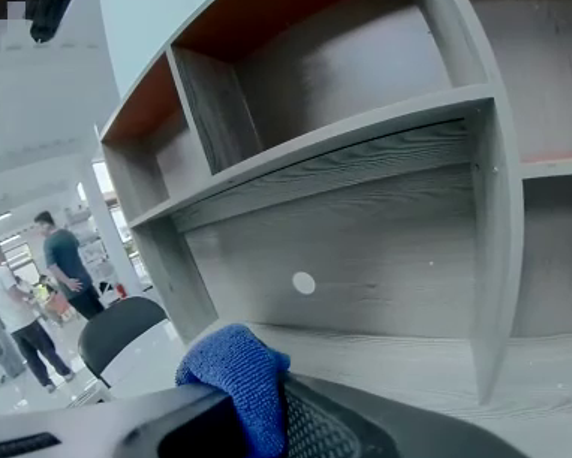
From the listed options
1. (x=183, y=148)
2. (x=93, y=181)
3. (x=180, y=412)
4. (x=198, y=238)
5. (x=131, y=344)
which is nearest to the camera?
(x=180, y=412)

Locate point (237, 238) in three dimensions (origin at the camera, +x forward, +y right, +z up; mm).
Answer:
(485, -106, -20)

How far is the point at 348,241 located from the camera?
0.37 metres

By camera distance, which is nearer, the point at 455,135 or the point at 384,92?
the point at 455,135

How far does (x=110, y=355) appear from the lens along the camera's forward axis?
2.152 ft

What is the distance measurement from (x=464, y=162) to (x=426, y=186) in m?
0.06

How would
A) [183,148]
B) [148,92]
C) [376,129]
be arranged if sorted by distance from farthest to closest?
[183,148] → [148,92] → [376,129]

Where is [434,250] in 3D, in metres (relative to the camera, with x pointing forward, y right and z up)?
(0.303, 0.220, -0.027)

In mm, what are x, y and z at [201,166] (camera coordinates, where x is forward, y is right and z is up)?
(473, -183, 140)

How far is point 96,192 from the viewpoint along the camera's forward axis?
3118 millimetres

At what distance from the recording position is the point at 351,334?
0.41 meters

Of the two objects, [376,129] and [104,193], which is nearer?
[376,129]

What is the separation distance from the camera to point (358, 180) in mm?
316

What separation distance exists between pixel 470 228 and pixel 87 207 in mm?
4790

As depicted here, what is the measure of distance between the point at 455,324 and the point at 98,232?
4.66m

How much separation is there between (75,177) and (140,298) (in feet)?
12.25

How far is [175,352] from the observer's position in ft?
1.59

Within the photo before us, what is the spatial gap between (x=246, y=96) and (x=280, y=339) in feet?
1.58

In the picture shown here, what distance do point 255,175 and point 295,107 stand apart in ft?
0.43

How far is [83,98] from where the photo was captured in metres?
1.92

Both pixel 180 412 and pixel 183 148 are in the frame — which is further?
pixel 183 148

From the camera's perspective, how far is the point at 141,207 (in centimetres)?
48.2

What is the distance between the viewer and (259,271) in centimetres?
48.4
